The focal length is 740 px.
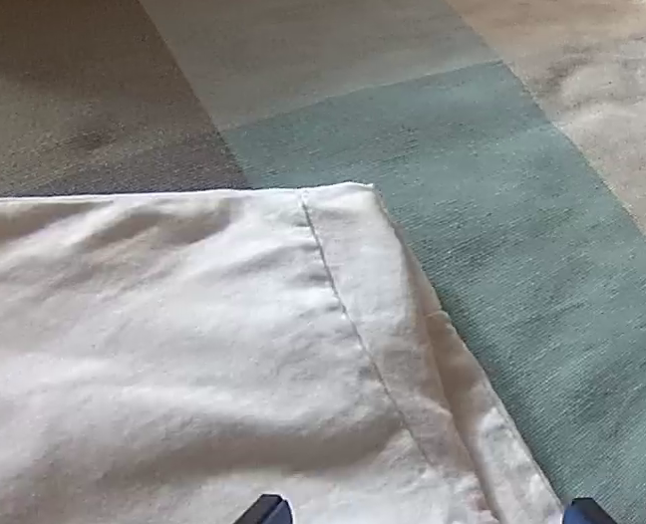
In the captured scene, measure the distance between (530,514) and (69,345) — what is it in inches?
6.57

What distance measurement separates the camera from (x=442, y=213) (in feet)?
1.054

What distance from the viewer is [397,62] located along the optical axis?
373 millimetres

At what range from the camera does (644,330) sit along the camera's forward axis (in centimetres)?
32.0

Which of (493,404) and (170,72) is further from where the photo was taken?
(170,72)

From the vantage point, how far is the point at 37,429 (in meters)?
0.213

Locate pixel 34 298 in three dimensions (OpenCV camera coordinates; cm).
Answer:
(-9.9, 1.1, 24.1)

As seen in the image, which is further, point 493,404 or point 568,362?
point 568,362

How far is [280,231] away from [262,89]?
9.1 centimetres

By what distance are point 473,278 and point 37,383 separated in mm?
179

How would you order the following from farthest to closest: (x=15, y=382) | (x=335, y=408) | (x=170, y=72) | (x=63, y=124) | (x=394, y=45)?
(x=394, y=45) → (x=170, y=72) → (x=63, y=124) → (x=335, y=408) → (x=15, y=382)

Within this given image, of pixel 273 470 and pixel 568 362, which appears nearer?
pixel 273 470

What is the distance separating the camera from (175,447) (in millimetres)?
225

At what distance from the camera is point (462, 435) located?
0.833ft

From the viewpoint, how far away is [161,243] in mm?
267

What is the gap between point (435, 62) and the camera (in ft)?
1.253

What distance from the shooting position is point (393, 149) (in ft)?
1.097

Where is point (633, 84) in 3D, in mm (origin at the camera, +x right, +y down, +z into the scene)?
(192, -117, 432)

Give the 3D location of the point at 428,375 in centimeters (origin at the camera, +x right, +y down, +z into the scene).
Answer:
(3.7, 4.0, 26.0)

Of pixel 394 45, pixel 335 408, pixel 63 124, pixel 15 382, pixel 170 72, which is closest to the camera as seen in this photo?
pixel 15 382

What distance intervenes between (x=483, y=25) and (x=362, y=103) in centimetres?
12.0

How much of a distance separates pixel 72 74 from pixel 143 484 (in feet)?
0.602
